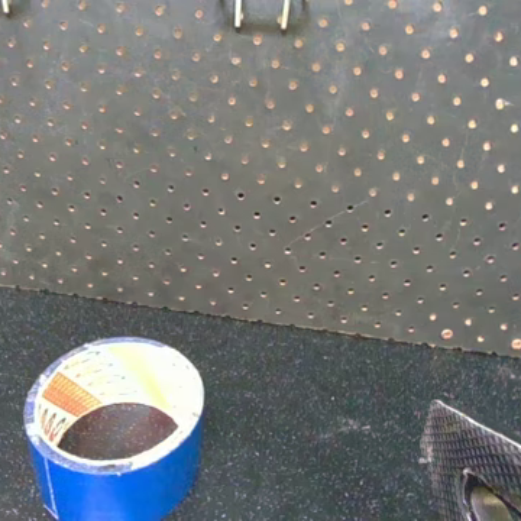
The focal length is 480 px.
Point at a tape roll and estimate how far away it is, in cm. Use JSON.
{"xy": [115, 398], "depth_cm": 29.1}
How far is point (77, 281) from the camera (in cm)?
39.8
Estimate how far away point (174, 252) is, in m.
0.37
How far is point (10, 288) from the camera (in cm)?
40.3
